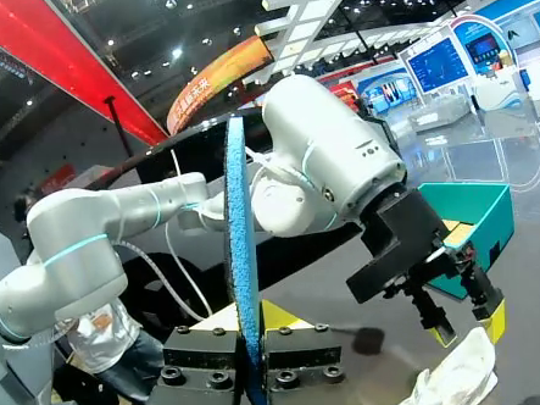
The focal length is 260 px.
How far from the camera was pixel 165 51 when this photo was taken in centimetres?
534.7

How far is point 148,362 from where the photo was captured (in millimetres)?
991

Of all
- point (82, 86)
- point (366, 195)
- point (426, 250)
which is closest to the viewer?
point (426, 250)

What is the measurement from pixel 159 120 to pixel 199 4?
3.484m

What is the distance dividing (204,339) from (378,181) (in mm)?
209

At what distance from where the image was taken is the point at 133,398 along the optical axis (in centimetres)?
88.7

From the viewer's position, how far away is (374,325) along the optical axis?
0.529 meters

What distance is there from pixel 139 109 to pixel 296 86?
282.85 inches

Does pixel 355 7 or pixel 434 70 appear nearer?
pixel 434 70

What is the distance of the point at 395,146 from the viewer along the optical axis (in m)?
3.036

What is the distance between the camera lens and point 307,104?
10.99 inches

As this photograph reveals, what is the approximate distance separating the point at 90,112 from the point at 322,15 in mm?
7046

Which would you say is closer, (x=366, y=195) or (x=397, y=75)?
(x=366, y=195)

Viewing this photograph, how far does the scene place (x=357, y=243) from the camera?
98.9 cm

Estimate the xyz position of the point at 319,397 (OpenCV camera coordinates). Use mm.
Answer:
(16, 59, 61)

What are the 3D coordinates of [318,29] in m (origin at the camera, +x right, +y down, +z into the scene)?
(1.543, -5.153, 6.426)

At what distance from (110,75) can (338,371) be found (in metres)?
6.705

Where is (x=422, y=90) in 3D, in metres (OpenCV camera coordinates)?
(4.576, -3.311, 6.229)

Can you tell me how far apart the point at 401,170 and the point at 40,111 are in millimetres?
7373

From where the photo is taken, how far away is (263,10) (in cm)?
547.0

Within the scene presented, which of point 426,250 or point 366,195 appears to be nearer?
point 426,250

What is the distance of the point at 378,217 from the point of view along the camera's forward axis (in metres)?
0.228

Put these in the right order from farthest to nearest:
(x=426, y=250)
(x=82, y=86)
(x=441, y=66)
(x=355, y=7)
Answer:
(x=355, y=7)
(x=441, y=66)
(x=82, y=86)
(x=426, y=250)
